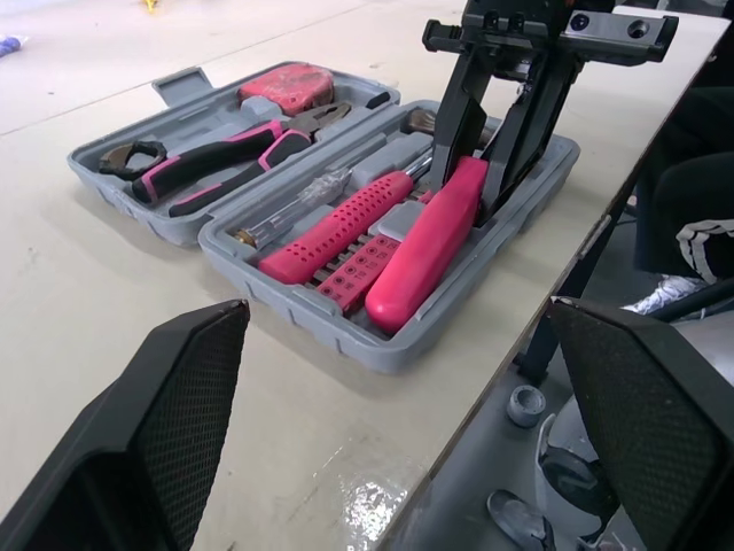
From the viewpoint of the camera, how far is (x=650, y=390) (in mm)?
68

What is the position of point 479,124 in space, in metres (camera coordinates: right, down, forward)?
(0.053, -0.071, 0.210)

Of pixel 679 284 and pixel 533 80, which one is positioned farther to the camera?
pixel 679 284

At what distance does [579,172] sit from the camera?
0.272 m

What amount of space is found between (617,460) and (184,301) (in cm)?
17.6

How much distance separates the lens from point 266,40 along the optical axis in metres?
0.486

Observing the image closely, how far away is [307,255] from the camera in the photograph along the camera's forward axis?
0.648 feet

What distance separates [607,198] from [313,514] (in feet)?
0.736

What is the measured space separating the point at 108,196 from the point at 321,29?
14.52 inches

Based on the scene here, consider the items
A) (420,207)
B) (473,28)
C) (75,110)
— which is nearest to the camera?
(473,28)

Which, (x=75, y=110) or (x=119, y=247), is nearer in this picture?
(x=119, y=247)

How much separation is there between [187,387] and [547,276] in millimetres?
175

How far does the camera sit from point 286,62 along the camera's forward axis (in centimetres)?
36.4

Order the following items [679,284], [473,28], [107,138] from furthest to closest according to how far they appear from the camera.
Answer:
[679,284] > [107,138] > [473,28]

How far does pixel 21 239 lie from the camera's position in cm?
23.7

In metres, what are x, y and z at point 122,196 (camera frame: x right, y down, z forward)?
(-0.127, -0.042, 0.235)

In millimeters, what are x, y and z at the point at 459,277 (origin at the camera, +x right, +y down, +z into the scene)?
(38, 0, 185)

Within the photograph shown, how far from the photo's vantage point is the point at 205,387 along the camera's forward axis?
7.7 centimetres

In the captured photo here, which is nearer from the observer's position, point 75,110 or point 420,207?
point 420,207

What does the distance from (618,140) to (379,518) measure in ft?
0.942

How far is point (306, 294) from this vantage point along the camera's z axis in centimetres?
17.6

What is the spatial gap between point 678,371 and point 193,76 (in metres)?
0.345

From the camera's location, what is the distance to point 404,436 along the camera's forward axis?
15.2cm
